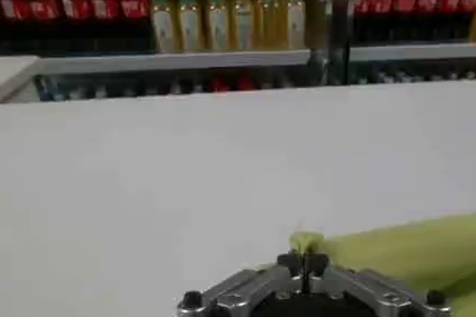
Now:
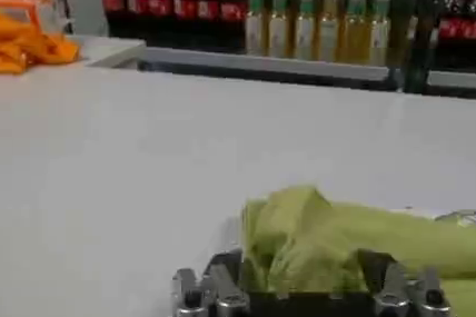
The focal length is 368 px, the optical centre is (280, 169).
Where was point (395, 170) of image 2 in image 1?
[367, 185]
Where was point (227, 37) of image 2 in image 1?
[134, 36]
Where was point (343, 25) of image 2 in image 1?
[257, 10]
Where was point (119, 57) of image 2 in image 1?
[9, 85]
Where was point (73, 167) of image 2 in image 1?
[5, 265]
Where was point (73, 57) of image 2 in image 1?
out of view
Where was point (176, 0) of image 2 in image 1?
[64, 1]
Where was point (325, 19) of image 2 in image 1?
[238, 6]
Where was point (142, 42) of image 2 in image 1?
[35, 59]
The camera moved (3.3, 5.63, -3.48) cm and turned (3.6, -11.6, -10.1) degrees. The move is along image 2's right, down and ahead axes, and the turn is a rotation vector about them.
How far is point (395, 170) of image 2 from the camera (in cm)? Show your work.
Same point in image 1: (367, 185)
Lens distortion: small
With the camera's turn undone = (367, 185) rotated by (-3.6, 11.6, 10.1) degrees = (445, 233)
Parallax in y = 233 - 170 = 63 px
Pixels from centre = 233 - 169 = 64 px
Depth = (focal length × move down - pixels from centre × move ahead) / parallax = (368 × 5.63 - 64 × (-3.48)) / 63 = (2071.84 - (-222.72)) / 63 = 2294.56 / 63 = 36.4 cm
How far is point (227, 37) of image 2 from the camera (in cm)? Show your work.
Same point in image 1: (134, 36)
Lens distortion: small
With the camera's turn undone = (134, 36) rotated by (-3.6, 11.6, 10.1) degrees = (238, 52)
Parallax in y = 52 - 37 = 15 px
Pixels from centre = 52 - 169 = -117 px
Depth = (focal length × move down - pixels from centre × move ahead) / parallax = (368 × 5.63 - (-117) × (-3.48)) / 15 = (2071.84 - 407.16) / 15 = 1664.68 / 15 = 111.0 cm
